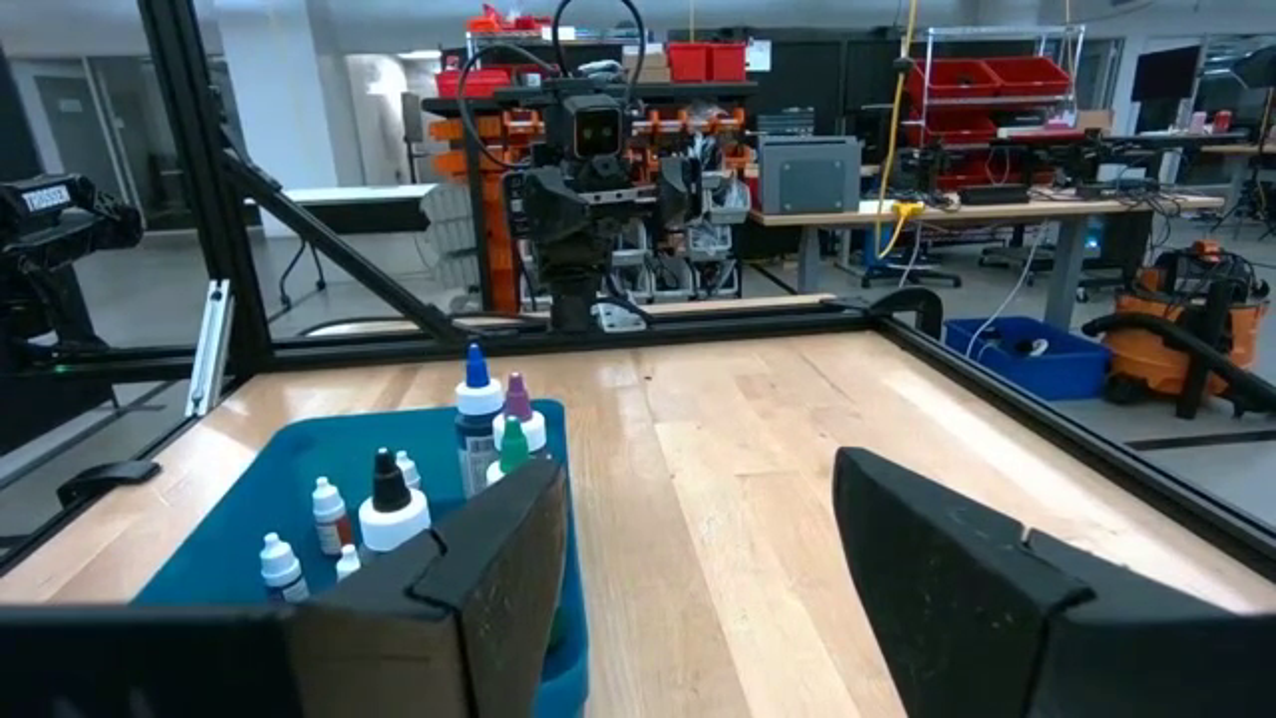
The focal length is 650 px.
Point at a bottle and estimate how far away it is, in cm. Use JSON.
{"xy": [282, 567], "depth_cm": 33.0}
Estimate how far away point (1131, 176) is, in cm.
309.3
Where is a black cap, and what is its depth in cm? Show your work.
Location: (391, 497)
Edge pixels: (391, 455), (391, 511)
Size in pixels = 511 - 455 = 56 px
Physical size ≈ 2.3 cm
Distance = focal length × physical size / size in pixels = 650 × 2.3 / 56 = 26.7 cm
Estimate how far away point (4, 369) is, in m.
0.62
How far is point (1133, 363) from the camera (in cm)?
239.4
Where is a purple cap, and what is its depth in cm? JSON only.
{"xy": [515, 395], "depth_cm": 33.7}
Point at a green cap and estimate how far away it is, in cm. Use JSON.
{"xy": [515, 441], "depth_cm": 29.2}
